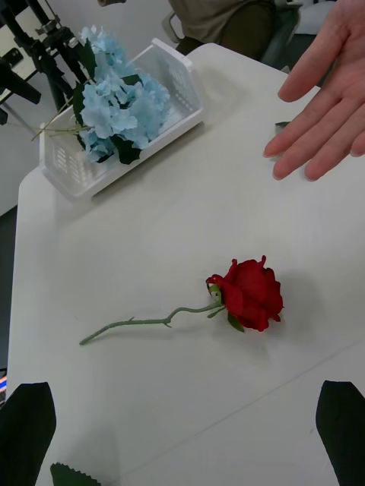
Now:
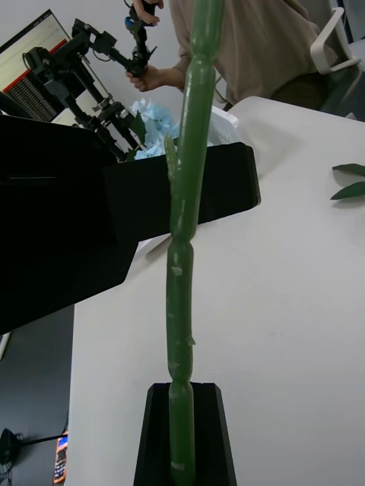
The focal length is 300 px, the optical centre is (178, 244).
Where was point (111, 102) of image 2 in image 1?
[58, 26]
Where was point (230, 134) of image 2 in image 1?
[183, 78]
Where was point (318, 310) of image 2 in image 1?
[247, 252]
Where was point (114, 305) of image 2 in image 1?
[57, 246]
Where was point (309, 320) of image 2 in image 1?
[238, 259]
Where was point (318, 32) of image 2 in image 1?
out of view
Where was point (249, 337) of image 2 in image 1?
[185, 275]
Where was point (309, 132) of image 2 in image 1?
[259, 87]
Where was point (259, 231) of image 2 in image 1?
[203, 180]
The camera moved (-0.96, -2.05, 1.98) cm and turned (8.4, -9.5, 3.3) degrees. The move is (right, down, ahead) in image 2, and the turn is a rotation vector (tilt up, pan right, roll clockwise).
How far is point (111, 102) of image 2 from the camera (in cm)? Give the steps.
Same point in image 1: (58, 26)
Lens distortion: too large to triangulate
Depth by eye ~ 108.7 cm
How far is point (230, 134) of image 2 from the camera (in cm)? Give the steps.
Same point in image 1: (183, 78)
Lens distortion: small
Without the rotation = (183, 78) rotated by (-8.4, 9.5, -3.3) degrees = (223, 128)
Parallax in x = 223 - 230 = -7 px, too small to triangulate
Depth by eye ~ 63.2 cm
